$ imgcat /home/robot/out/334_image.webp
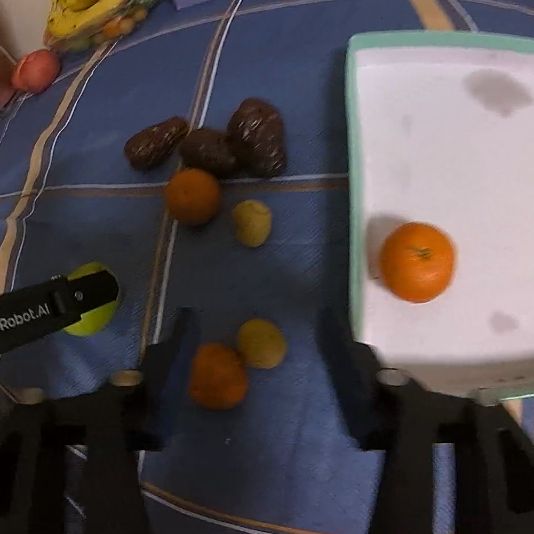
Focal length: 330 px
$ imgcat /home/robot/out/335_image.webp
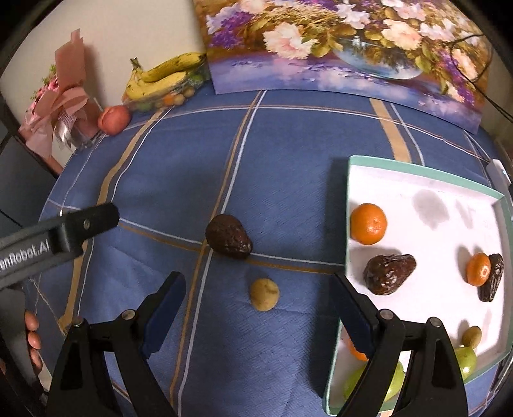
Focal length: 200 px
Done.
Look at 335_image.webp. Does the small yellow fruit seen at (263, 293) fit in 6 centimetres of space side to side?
yes
